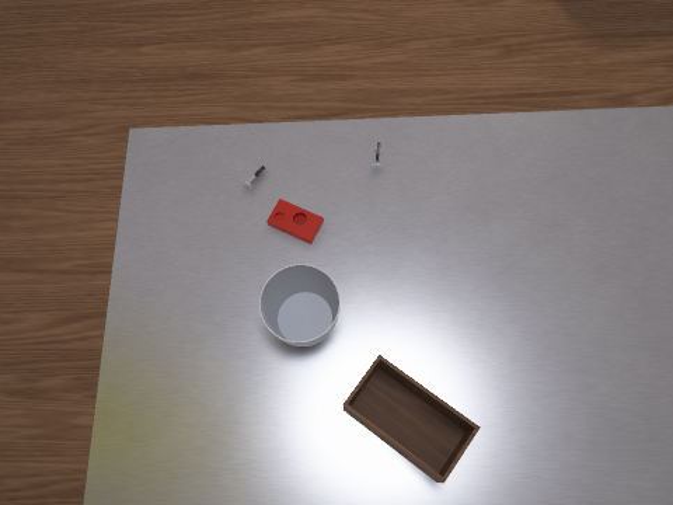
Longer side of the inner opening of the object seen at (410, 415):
122 mm
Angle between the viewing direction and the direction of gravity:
21 degrees
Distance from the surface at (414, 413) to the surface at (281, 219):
296 mm
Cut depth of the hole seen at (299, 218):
9 mm
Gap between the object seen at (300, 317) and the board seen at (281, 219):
62 mm
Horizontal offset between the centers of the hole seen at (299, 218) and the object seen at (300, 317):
132 mm
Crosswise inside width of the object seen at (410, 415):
61 mm
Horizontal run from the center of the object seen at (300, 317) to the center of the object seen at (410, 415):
172 mm
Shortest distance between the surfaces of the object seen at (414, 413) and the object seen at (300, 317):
59 mm
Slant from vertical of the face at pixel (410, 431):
90 degrees
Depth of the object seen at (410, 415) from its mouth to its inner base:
58 mm
